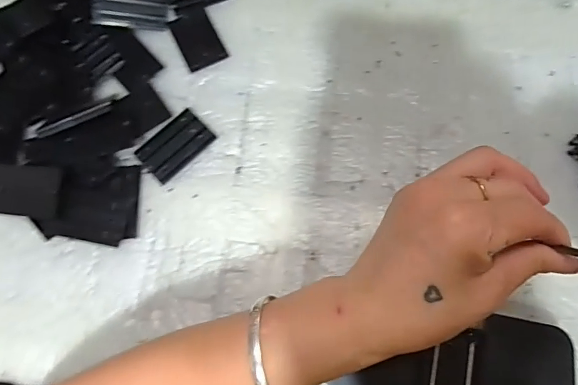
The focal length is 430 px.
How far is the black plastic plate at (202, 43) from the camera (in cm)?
35.7
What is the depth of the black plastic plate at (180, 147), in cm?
32.6
